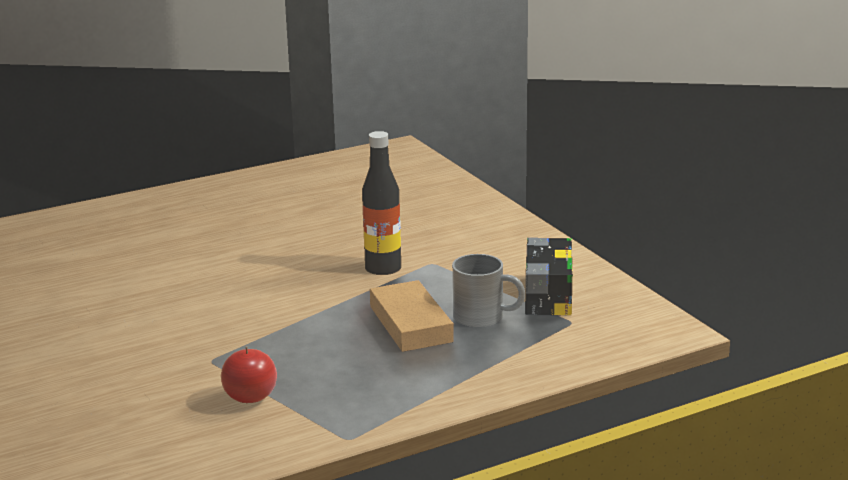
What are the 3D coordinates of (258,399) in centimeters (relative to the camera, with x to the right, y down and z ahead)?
(-22.3, 21.5, 187.2)

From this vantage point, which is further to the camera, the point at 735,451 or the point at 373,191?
the point at 373,191

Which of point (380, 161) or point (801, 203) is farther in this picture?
point (801, 203)

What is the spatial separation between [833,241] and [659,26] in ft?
4.983

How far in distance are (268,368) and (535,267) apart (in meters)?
0.463

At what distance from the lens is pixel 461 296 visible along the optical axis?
206.8 cm

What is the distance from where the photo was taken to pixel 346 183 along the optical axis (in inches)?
102.78

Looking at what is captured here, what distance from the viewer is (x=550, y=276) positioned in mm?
2080

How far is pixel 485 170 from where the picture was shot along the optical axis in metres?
3.682

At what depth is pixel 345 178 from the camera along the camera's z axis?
8.640ft

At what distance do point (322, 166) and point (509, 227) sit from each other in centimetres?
46.3

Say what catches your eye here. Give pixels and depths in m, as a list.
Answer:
- box (411, 315): 2.047 m
- bottle (381, 211): 2.201 m

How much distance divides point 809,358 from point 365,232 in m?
1.543

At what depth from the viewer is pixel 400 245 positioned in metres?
2.252

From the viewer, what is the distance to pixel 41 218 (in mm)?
2488

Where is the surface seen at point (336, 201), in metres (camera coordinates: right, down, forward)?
(-0.160, -0.070, 2.532)

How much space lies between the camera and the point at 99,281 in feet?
7.375

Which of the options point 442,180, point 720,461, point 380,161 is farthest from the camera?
point 442,180
